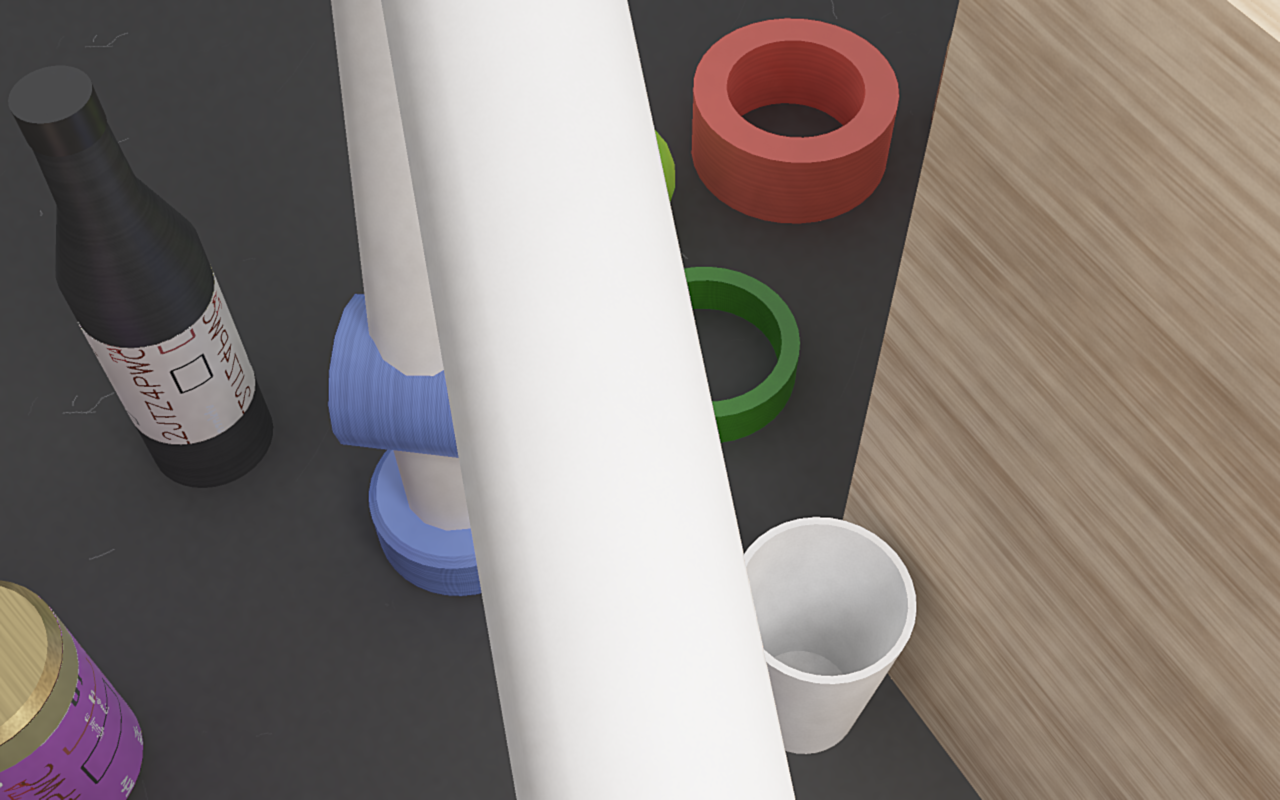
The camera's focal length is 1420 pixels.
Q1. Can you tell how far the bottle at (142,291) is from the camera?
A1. 22.6 inches.

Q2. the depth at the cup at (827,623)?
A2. 24.2 inches.

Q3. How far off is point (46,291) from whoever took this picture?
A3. 30.0 inches.

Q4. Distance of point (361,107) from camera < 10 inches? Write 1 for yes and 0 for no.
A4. 0

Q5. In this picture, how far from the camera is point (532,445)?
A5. 9.5 inches.

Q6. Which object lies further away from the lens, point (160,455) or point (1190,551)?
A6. Point (160,455).

